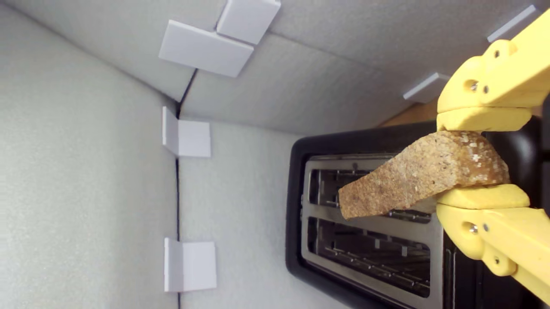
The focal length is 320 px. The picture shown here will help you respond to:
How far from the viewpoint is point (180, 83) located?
0.538 metres

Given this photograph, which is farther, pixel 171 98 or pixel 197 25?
pixel 171 98

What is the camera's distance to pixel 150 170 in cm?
50.6

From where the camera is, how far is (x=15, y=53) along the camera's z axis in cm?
35.0

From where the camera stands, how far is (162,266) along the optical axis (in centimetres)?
48.5

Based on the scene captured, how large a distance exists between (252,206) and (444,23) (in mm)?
437

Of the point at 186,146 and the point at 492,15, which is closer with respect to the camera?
the point at 492,15

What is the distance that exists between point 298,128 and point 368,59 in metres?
0.249

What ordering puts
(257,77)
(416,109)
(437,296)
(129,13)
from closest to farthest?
(437,296)
(129,13)
(257,77)
(416,109)

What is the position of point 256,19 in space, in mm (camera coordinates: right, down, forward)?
(-12, -179, 413)

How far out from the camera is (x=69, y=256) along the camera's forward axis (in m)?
0.347

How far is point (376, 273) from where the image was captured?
0.408m

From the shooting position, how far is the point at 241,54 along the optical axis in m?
0.470

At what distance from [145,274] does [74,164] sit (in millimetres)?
177

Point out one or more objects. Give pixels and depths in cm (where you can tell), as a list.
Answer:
- toaster (296, 215): 53.5 cm
- bread (412, 180)

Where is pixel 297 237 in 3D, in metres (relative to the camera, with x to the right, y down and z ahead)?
(0.052, 0.130, 0.532)

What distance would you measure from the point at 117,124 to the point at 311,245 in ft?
1.131

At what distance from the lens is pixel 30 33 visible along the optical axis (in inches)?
14.61
